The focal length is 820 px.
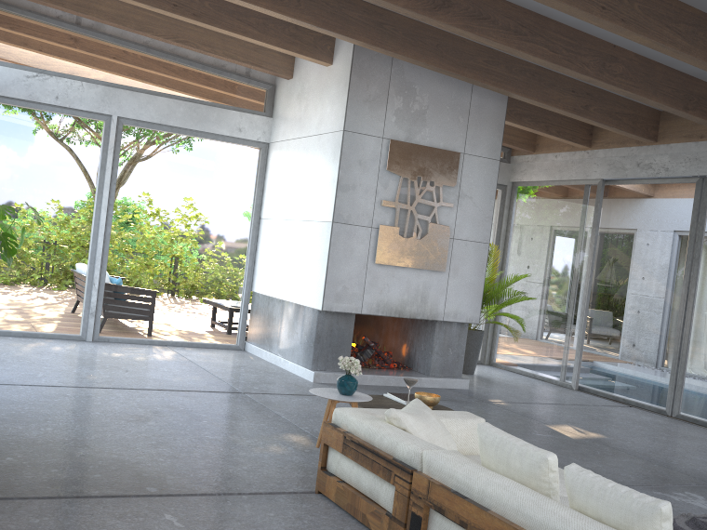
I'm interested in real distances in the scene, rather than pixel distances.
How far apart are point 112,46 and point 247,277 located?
3242 millimetres

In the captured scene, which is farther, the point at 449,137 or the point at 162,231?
the point at 162,231

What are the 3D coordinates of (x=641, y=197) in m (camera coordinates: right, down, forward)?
(3.51, -0.82, 10.24)

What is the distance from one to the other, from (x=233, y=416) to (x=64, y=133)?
15.1 feet

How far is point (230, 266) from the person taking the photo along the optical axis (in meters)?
10.5

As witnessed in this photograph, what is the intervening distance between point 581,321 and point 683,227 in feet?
5.98

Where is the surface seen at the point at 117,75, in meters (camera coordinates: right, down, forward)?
(-2.78, -2.23, 9.64)

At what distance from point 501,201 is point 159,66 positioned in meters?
5.33

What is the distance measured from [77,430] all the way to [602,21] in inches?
192

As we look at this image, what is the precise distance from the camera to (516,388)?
33.7 feet

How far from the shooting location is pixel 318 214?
355 inches

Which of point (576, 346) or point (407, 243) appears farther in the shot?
point (576, 346)

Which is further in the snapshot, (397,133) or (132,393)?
(397,133)

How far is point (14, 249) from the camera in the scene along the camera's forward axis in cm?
769

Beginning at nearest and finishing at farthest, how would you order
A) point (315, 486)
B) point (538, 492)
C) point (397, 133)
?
point (538, 492), point (315, 486), point (397, 133)

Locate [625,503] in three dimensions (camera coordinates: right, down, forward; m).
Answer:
(1.00, 0.88, 3.06)

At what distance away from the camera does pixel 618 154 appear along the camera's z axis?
10.4 m

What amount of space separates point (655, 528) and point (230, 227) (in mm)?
8031

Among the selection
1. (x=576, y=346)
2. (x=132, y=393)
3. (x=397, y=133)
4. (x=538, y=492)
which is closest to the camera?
(x=538, y=492)

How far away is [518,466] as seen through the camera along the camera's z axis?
3608 millimetres

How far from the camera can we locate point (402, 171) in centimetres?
899

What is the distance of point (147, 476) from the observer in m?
4.67

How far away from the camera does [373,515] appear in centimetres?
421
